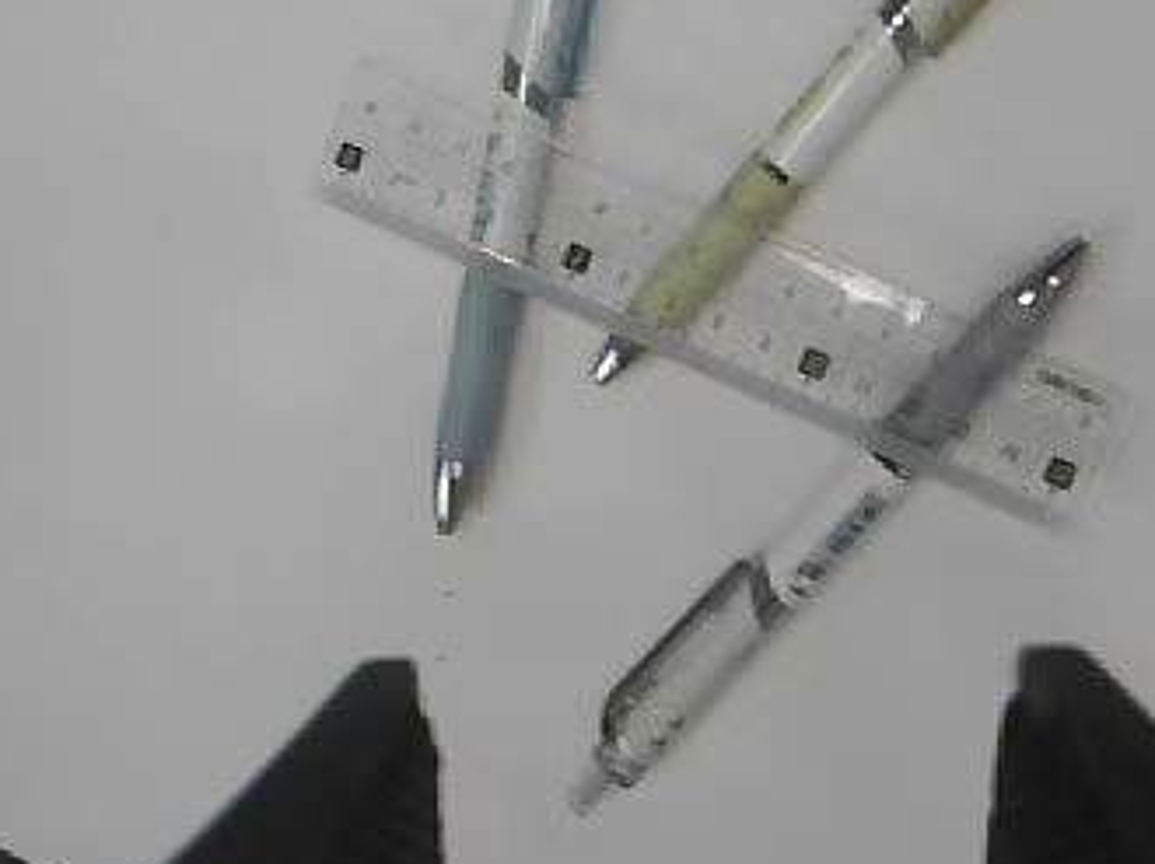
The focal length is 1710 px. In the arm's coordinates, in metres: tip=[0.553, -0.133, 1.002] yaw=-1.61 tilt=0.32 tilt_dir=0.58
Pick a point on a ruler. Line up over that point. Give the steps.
Ruler: pixel (722, 288)
Where the gripper would land: (892, 288)
Offset right in the image ≈ -0.032 m
Offset up in the image ≈ 0.000 m
Image right, in the arm's axes = (cos(yaw), sin(yaw)) = (cos(-1.61), sin(-1.61)) = (-0.039, -0.999)
Image up, in the arm's axes = (-sin(yaw), cos(yaw)) = (0.999, -0.039)
Move = offset right · image right + offset up · image up = -0.032 · (-0.039, -0.999) + 0.000 · (0.999, -0.039) = (0.001, 0.032) m
Target = tip + move = (0.553, -0.133) + (0.001, 0.032) = (0.554, -0.101) m
Length of the move = √(0.001² + 0.032²) = 0.032 m
Already lined up (within 0.02 m)? 0.032 ≥ 0.02, so no
